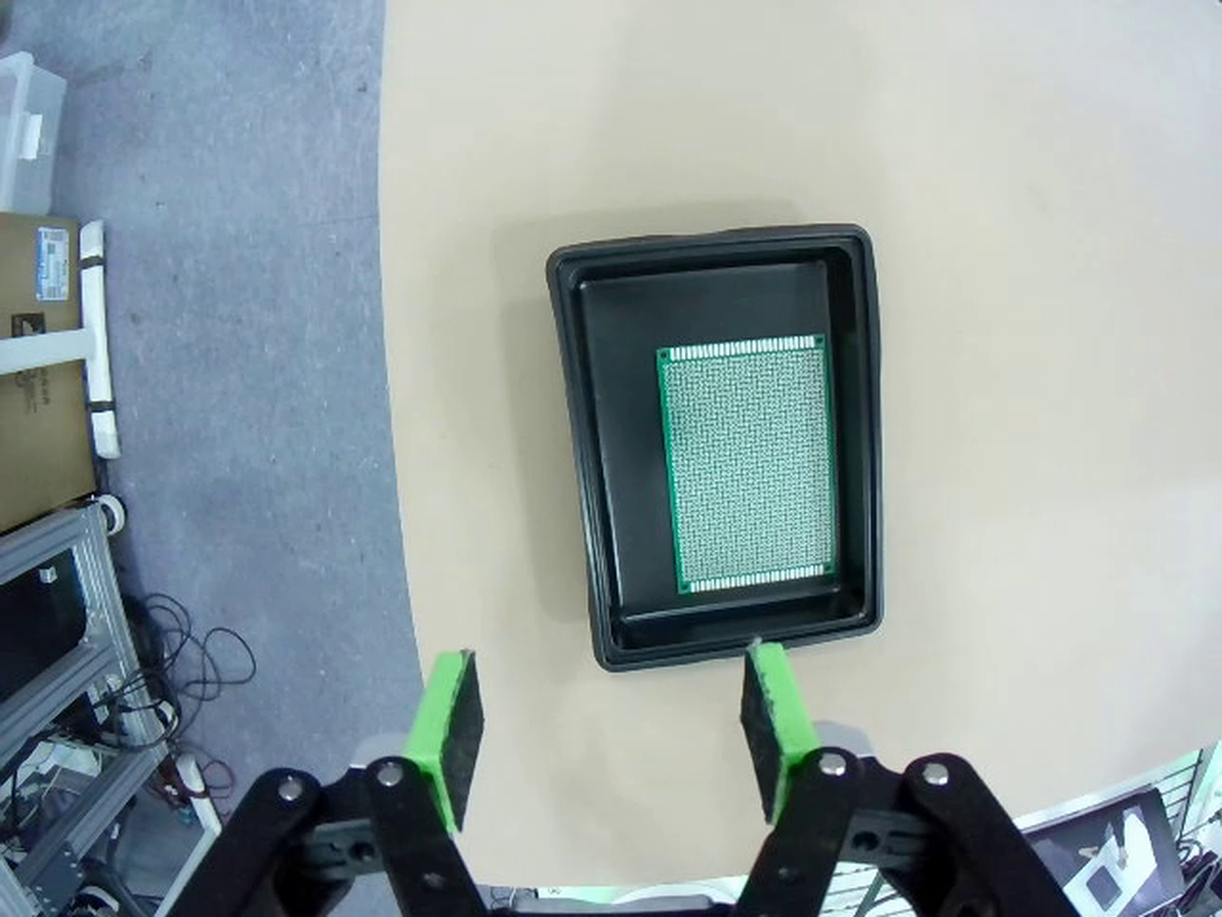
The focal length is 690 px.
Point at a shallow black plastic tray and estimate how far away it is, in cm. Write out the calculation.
Pixel: (631, 297)
Opposite edges: (578, 460), (879, 422)
Size in the image = √((879 − 578)² + (460 − 422)²) = 303 px
Physical size ≈ 13.3 cm
Depth = focal length × physical size / size in the image = 690 × 13.3 / 303 = 30.3 cm
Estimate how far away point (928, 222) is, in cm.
29.7
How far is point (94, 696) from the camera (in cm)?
107.0
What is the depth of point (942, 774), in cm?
9.7
